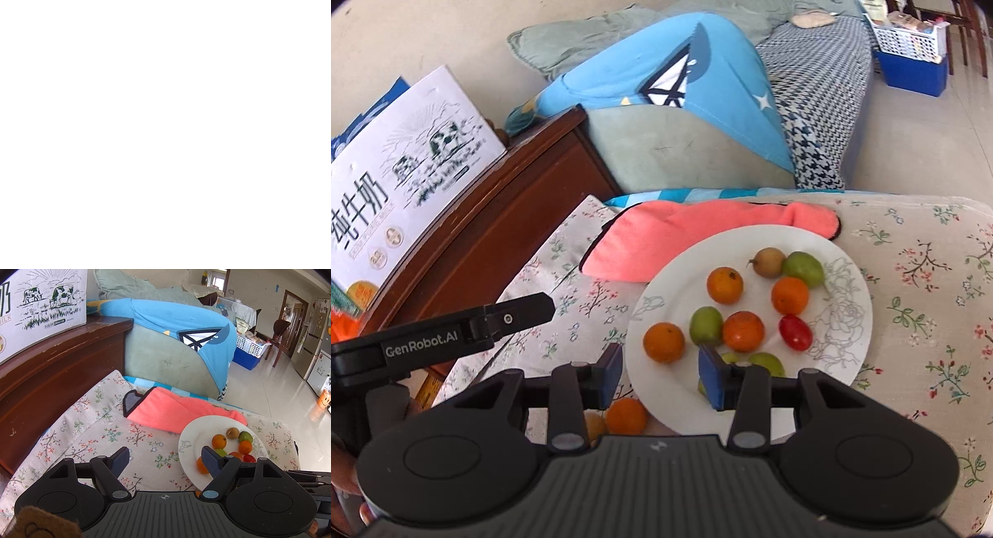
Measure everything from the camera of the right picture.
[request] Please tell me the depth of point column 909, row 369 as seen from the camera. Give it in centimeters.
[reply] 15.3 cm, roughly.
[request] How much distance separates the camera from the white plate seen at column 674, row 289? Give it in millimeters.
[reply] Looks like 291 mm.
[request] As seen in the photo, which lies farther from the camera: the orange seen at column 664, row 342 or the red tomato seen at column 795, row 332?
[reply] My answer is the orange.
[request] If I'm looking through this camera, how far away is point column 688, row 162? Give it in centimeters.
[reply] About 41.7 cm.
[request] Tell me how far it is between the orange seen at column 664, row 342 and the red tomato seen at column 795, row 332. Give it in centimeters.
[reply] I get 9.7 cm.
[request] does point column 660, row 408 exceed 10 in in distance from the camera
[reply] nope
